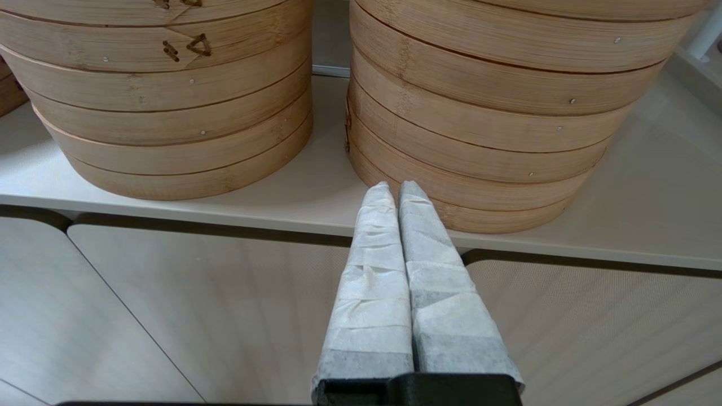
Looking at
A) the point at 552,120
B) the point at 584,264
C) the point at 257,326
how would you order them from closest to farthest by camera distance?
the point at 552,120, the point at 584,264, the point at 257,326

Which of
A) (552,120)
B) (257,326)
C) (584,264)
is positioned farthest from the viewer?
(257,326)

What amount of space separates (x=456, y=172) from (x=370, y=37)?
0.383ft

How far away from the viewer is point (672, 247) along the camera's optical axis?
1.049 feet

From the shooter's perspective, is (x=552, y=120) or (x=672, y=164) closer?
(x=552, y=120)

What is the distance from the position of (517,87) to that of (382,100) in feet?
0.325

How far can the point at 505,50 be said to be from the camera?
0.691 feet

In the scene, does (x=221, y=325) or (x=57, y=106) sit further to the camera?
(x=221, y=325)

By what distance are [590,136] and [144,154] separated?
1.142 ft

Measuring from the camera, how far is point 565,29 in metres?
0.197

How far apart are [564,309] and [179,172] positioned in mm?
413

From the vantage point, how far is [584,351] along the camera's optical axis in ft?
1.551

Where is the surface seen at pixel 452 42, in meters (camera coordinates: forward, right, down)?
(0.219, 0.054, -0.098)

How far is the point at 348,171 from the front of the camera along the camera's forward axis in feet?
1.242

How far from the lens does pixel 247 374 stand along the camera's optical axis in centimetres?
62.0

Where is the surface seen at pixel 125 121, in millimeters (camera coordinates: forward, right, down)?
(283, -186, -65)

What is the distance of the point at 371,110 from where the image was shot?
29.9cm

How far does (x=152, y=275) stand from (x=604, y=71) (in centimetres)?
45.5

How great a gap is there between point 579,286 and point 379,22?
0.307 m

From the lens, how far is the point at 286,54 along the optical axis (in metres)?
0.311

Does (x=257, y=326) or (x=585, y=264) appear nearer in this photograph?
(x=585, y=264)

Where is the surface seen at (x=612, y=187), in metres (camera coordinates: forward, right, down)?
(0.369, 0.254, -0.017)

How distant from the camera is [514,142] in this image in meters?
0.248
